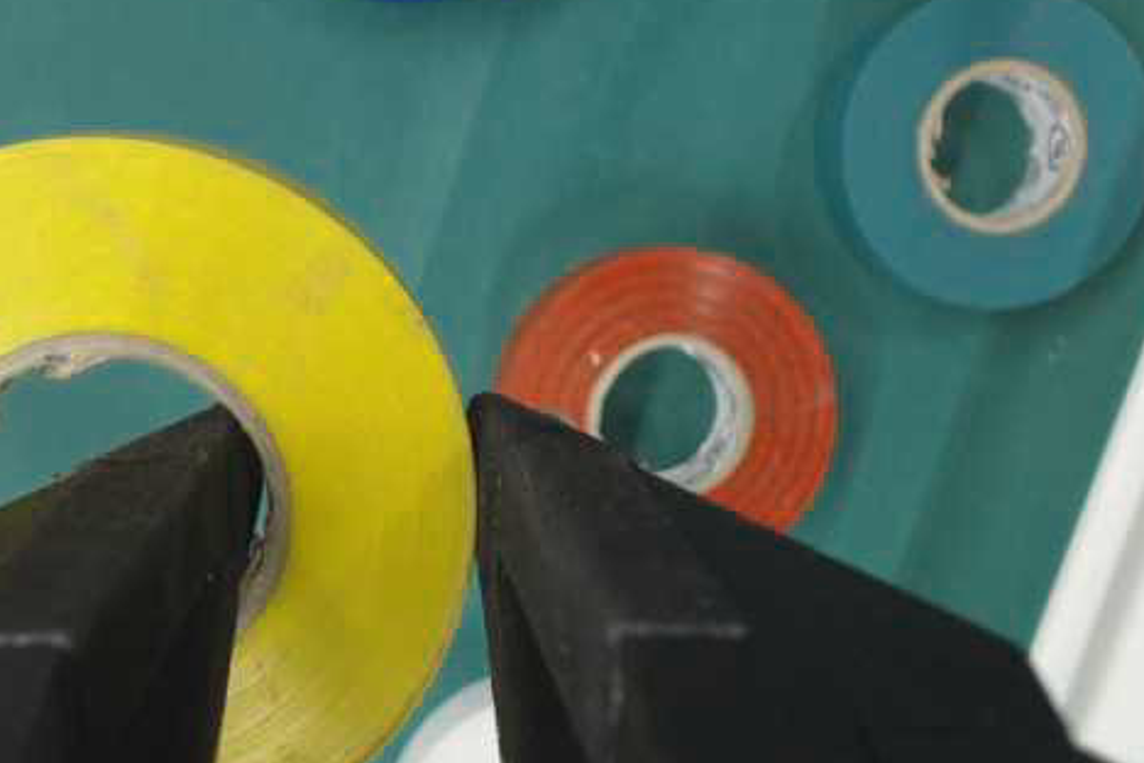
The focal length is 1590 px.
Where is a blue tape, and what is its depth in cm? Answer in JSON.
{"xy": [952, 262], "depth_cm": 33.6}
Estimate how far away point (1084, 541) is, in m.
0.33
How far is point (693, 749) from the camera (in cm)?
8.0
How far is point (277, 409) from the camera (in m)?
0.14
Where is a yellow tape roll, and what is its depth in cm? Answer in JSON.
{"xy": [67, 255], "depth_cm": 13.6}
